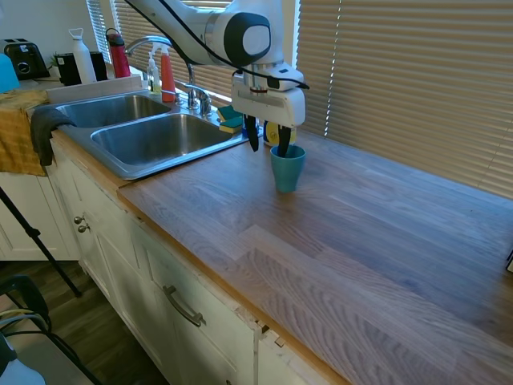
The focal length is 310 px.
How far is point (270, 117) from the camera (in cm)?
67.7
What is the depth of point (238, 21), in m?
0.506
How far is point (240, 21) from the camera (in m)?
0.507
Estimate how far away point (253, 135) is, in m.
0.762
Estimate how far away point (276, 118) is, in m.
0.665
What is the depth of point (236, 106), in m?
0.744
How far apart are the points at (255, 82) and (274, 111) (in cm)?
7.2
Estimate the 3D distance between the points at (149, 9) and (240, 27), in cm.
14.7
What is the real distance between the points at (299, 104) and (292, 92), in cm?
2.7
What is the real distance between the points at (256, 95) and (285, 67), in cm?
8.8
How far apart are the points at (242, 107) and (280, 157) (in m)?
0.147
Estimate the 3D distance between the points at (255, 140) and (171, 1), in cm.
34.1
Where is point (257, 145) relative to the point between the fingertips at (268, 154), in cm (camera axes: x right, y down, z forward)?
-2.7, -2.4, 1.9
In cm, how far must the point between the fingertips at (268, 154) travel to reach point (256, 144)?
4.2
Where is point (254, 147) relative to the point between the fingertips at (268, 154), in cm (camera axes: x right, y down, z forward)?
-3.5, -1.9, 1.3
